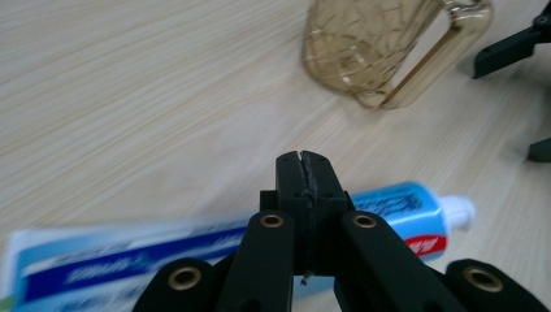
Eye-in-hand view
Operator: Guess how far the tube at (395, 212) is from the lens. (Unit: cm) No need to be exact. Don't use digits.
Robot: thirteen centimetres
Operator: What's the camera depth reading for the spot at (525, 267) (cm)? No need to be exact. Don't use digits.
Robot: fifteen centimetres
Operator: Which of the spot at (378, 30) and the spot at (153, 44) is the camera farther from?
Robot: the spot at (153, 44)
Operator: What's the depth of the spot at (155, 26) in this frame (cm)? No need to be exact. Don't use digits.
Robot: twenty-one centimetres
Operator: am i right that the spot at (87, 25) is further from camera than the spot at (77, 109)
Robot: yes
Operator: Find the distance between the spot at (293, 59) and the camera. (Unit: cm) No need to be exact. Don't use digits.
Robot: twenty-one centimetres
